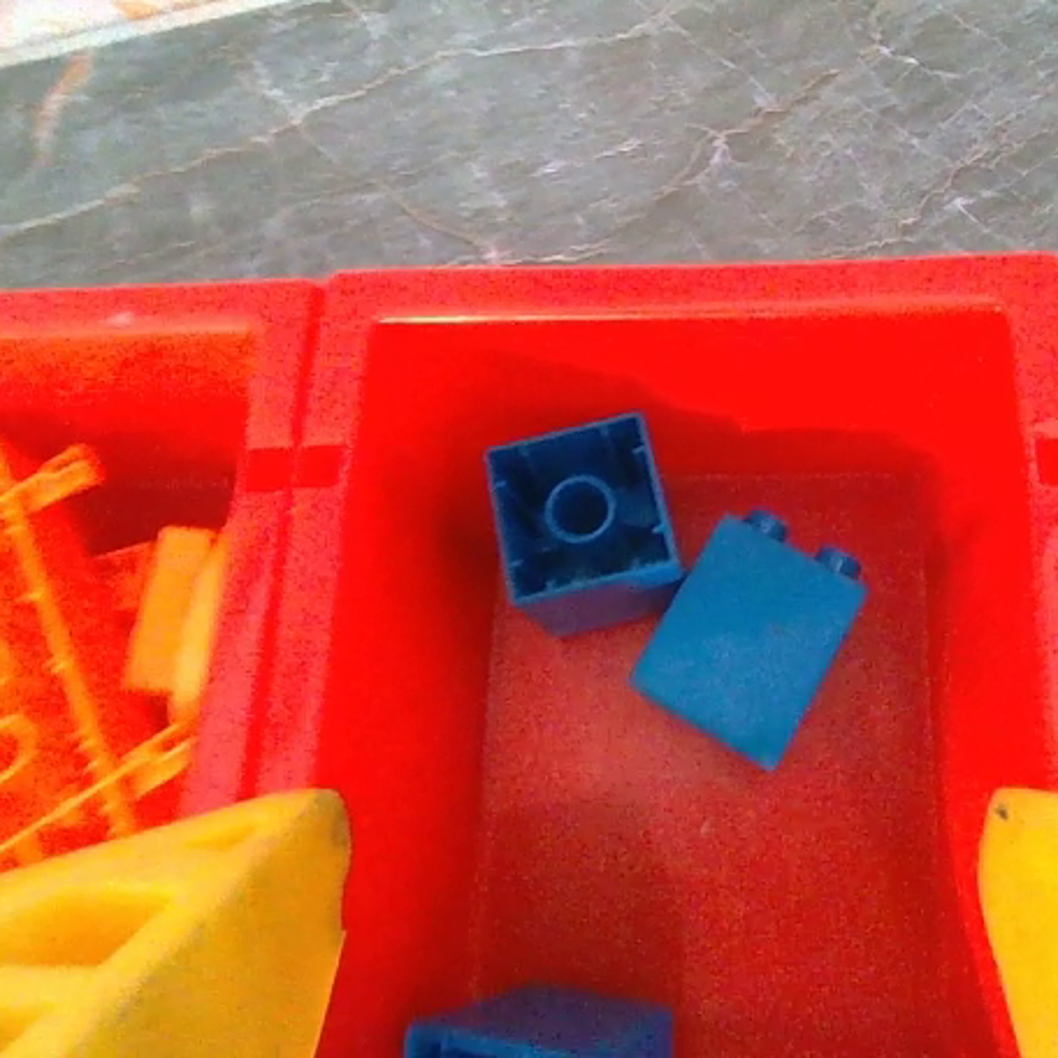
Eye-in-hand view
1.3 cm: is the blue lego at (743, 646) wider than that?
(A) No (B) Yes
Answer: B
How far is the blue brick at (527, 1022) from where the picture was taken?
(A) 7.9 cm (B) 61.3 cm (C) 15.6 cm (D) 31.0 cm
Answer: C
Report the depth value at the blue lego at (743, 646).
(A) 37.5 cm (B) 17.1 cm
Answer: B
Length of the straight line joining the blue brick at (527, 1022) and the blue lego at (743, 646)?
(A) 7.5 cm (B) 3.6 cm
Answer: A
